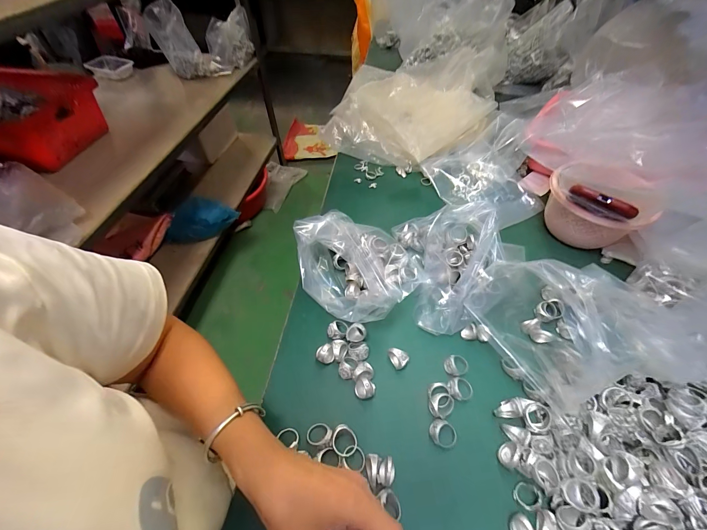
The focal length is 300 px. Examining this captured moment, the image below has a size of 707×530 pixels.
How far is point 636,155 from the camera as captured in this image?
0.495 m

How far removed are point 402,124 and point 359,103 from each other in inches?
4.77

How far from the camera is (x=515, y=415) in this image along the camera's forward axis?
34.4cm

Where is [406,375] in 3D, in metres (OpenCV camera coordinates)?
(0.065, 0.138, 0.379)

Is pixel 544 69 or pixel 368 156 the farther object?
pixel 544 69

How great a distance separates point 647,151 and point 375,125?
47.4 centimetres

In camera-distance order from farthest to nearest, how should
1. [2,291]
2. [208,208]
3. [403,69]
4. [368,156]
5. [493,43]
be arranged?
[208,208] → [403,69] → [493,43] → [368,156] → [2,291]

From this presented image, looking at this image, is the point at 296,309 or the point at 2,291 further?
the point at 296,309

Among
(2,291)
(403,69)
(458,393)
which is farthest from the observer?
(403,69)

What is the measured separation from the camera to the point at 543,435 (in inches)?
12.53

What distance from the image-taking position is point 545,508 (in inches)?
11.43

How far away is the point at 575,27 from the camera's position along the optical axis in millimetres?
695

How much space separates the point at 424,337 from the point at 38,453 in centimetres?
36.2

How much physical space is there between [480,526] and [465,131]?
0.647 meters

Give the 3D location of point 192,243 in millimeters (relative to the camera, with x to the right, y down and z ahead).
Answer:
(-632, -85, 1196)

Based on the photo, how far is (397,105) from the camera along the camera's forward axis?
0.712 meters

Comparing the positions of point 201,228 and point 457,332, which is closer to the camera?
point 457,332

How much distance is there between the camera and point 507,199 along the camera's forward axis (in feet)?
1.842

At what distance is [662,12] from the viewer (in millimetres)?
530

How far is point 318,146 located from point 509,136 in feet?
4.377

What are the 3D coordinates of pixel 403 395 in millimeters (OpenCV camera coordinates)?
(60, 156, 364)

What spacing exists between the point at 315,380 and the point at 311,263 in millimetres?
163

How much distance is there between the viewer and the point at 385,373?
0.382 meters
